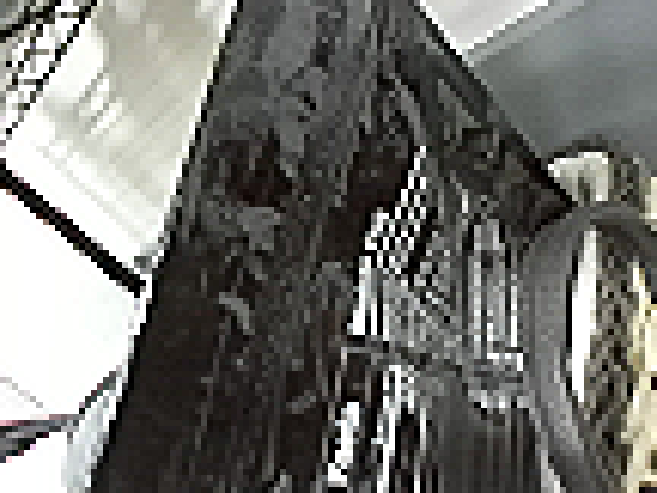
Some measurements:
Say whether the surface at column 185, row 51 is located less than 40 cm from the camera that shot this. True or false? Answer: False
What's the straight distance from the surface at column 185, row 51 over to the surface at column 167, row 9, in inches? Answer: 1.5 in
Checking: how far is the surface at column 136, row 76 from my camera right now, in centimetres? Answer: Its depth is about 53.5 cm.
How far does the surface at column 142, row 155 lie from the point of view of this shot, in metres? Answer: The surface at column 142, row 155 sits about 0.622 m away.
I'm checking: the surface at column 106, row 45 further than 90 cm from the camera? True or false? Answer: False
